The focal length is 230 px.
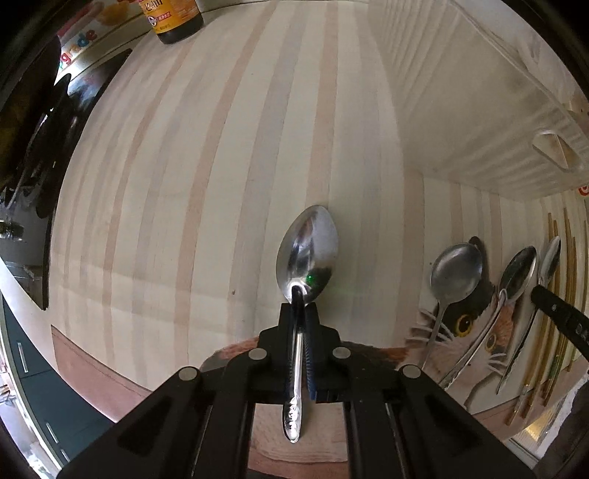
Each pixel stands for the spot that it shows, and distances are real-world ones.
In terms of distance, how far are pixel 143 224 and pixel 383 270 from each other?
166 millimetres

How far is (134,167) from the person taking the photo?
140 mm

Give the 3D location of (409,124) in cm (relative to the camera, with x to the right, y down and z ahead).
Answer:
(8.3, -9.4, 13.6)

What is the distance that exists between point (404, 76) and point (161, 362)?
305 millimetres

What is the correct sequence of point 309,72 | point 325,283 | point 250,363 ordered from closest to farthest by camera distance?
point 250,363
point 325,283
point 309,72

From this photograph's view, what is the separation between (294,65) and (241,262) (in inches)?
6.48

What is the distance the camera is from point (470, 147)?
13.3cm

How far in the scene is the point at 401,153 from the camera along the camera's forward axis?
134 mm

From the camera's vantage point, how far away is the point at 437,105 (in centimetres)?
13.6

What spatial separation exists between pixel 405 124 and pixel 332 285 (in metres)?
0.13

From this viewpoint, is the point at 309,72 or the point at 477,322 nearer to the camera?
the point at 477,322

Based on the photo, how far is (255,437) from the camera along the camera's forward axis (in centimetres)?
12.0

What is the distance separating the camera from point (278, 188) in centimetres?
13.4

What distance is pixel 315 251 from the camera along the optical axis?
0.12m

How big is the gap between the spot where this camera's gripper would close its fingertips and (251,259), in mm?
39

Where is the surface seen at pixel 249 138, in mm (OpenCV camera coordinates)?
(-33, -76, 138)

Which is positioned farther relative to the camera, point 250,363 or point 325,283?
point 325,283

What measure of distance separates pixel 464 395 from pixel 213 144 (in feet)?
0.90

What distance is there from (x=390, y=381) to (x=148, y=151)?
21.1cm

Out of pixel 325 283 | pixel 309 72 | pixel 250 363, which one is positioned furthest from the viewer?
pixel 309 72

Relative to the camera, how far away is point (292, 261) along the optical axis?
0.390 ft

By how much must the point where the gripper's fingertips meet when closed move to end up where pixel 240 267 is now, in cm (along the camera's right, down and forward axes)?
(-3.3, -2.5, 0.0)

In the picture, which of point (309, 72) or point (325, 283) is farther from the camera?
point (309, 72)

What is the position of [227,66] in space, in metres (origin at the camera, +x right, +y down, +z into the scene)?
(-0.063, -0.163, 0.146)

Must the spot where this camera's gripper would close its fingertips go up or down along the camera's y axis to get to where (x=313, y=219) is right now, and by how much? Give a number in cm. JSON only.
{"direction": "up", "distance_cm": 5.1}

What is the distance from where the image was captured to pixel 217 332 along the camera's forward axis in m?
0.13

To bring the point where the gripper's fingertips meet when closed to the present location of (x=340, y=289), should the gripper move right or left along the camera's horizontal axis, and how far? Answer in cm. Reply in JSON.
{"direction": "right", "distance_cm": 2.5}
